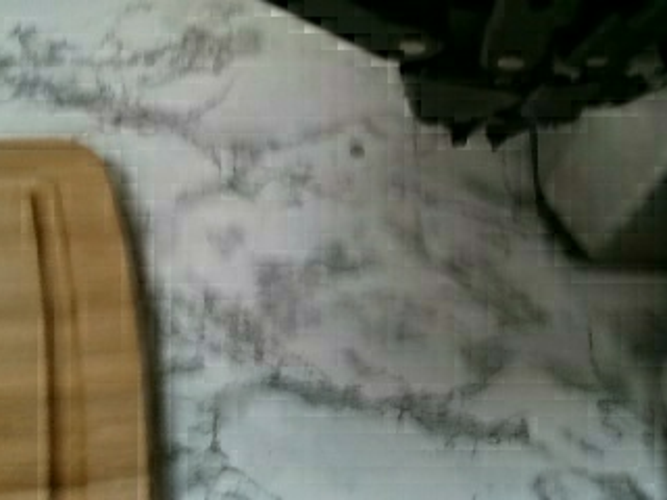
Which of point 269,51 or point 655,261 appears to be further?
point 269,51

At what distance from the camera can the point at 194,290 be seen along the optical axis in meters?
0.227

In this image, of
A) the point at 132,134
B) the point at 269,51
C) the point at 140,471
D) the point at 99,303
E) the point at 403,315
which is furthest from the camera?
the point at 269,51

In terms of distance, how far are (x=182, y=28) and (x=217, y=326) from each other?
14.1 cm

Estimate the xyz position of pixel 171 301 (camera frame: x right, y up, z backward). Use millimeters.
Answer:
(-55, -17, -225)

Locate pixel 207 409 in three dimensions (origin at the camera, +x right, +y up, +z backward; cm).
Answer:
(-4.0, -5.1, -20.8)

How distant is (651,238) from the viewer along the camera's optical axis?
0.659ft

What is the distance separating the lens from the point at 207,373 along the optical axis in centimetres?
21.3

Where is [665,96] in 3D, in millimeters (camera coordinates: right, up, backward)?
(81, 37, -152)

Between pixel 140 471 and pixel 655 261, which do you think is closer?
pixel 140 471

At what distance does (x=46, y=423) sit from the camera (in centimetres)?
18.7

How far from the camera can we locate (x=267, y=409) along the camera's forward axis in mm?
208

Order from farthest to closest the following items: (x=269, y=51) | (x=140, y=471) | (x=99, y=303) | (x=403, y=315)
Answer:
1. (x=269, y=51)
2. (x=403, y=315)
3. (x=99, y=303)
4. (x=140, y=471)

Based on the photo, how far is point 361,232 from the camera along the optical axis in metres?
0.241

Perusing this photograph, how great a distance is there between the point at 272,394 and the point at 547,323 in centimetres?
9.9

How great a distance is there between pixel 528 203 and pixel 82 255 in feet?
0.532

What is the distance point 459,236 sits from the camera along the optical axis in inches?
9.49

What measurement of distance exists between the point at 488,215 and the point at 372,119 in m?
0.063

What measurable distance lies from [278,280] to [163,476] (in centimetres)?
7.3

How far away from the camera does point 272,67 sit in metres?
0.277

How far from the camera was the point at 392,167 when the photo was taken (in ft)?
0.837

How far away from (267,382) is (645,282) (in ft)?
0.465

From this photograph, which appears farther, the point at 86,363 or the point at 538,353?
the point at 538,353
